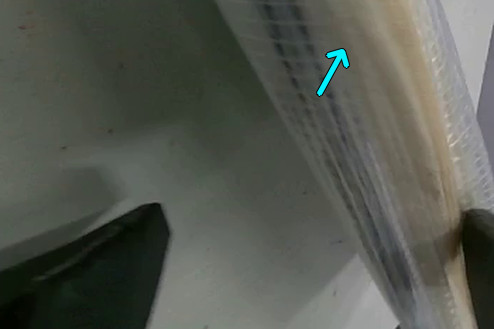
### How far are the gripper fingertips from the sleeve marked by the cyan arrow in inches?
approximately 1.9 inches

